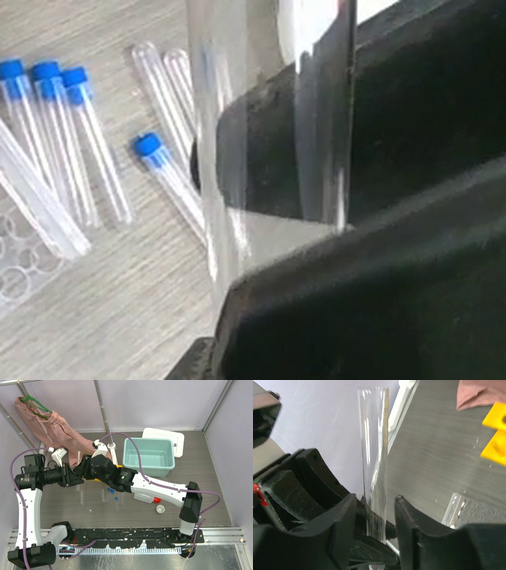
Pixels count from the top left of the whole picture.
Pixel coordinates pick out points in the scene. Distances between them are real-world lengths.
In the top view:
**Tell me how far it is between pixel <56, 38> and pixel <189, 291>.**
Estimated: 15 cm.

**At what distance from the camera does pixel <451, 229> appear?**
It's roughly 8 cm from the lens.

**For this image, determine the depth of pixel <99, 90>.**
Depth: 42 cm.

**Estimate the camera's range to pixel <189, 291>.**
Roughly 44 cm from the viewpoint.

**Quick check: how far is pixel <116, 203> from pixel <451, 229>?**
Approximately 35 cm.

